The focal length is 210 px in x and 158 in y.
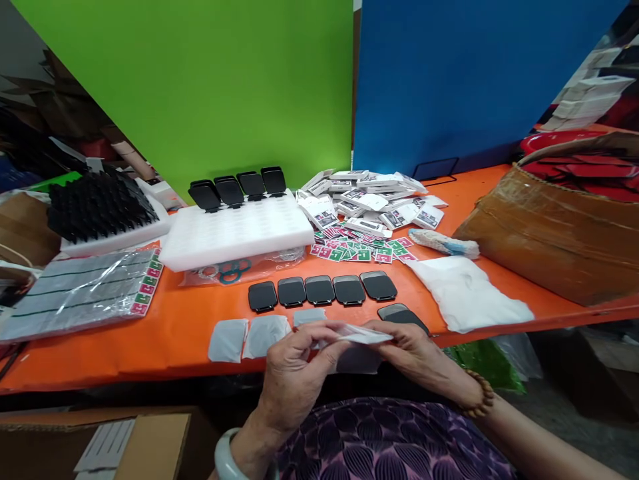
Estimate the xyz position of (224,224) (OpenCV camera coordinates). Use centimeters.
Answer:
(-24.3, -5.2, 52.5)

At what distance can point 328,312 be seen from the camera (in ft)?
1.35

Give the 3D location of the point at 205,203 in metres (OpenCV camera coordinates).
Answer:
(-0.313, -0.131, 0.561)

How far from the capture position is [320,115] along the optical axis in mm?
561

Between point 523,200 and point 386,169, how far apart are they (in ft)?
1.40

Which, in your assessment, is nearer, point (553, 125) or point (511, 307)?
point (511, 307)

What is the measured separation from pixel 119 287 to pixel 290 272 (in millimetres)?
401

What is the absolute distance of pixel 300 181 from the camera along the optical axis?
677mm

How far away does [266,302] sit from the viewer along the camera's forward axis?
43.7cm

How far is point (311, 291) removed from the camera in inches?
17.74

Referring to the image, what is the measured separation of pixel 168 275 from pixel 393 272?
0.56 meters

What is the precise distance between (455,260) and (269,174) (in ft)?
1.75

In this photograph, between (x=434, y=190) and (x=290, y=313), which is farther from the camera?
(x=434, y=190)

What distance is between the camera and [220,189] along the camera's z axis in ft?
1.81

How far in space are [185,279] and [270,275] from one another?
0.22 metres

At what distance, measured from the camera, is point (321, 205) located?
0.57m

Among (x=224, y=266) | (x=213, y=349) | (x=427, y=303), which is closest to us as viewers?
(x=213, y=349)

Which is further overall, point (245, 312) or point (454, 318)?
point (245, 312)

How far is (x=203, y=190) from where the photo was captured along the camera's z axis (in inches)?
21.19

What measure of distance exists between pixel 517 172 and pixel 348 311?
16.40 inches

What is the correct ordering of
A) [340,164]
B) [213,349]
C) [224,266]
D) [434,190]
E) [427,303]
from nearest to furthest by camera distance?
[213,349], [427,303], [224,266], [340,164], [434,190]

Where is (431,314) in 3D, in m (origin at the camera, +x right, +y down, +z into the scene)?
(0.203, 0.179, 0.399)

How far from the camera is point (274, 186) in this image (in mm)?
607
